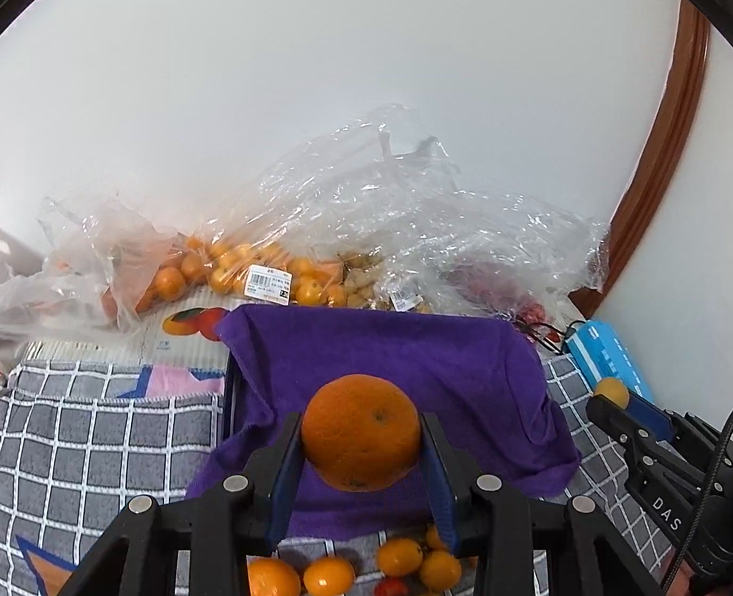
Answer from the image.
How far off is the spot at (453, 216) from whoever took this picture? Use a full sentence. The scene depth at the spot at (453, 216) is 0.350 m.
Does the spot at (136, 216) or the spot at (411, 163) sit farther from the camera? Use a full sentence. Of the spot at (136, 216) and the spot at (411, 163), the more distant from the viewpoint is the spot at (411, 163).
What's the front-to-back distance from the spot at (222, 121) to the spot at (418, 129), relative to the camera? Use a full sentence. The range offset of the spot at (418, 129) beyond the spot at (222, 121) is 0.060 m.
How much distance lies between the spot at (411, 163) and the spot at (453, 216), point to point? Use a full sentence. distance from the spot at (411, 163) to the spot at (453, 216) is roughly 0.094 m
Of the spot at (471, 106) and the spot at (293, 453), which sits deeper in the scene? Use a full sentence. From the camera's viewpoint, the farther of the spot at (471, 106) and the spot at (293, 453) is the spot at (471, 106).
What is the direct line distance between the spot at (471, 106) and the spot at (293, 453)? Use a full sentence. From the spot at (471, 106) to the spot at (293, 453) it is 0.443 m.
